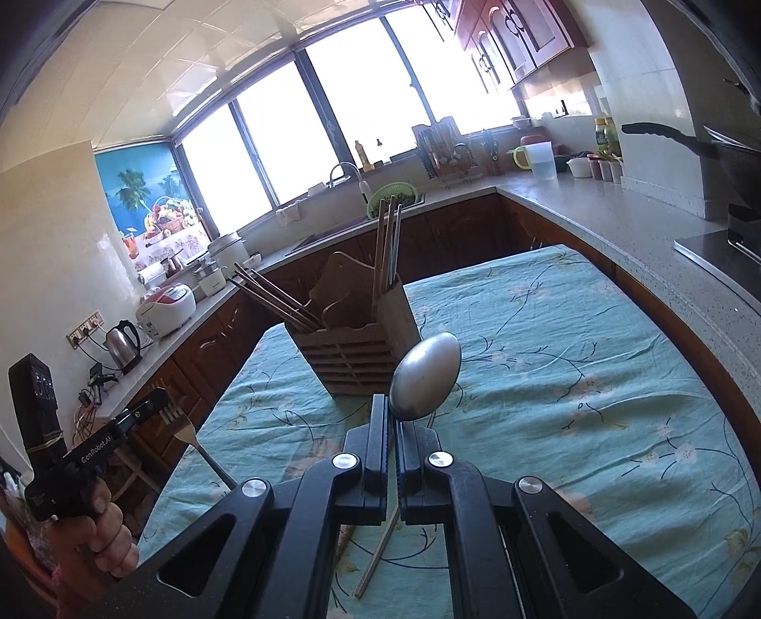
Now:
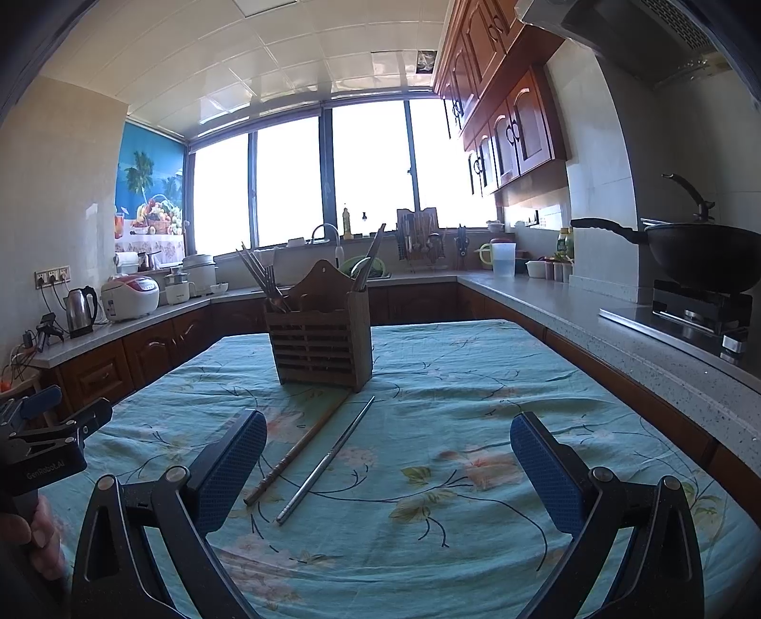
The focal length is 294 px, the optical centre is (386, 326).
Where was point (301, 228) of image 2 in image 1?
[317, 173]
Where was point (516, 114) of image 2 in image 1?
[511, 4]
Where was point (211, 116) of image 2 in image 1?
[183, 104]
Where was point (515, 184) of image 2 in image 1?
[532, 77]
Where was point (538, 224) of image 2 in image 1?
[567, 114]
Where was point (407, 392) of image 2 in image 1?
[472, 396]
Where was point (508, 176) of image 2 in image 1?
[522, 71]
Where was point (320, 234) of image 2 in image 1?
[339, 174]
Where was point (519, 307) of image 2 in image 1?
[578, 233]
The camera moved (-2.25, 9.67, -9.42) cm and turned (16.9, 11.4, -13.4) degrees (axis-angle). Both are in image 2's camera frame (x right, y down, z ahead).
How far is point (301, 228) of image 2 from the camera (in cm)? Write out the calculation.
Match in image 1: (317, 173)
Lens distortion: too large to triangulate
Depth: about 211.8 cm
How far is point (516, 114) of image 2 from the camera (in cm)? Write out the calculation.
Match in image 1: (511, 4)
Lens distortion: too large to triangulate
Depth: about 93.2 cm
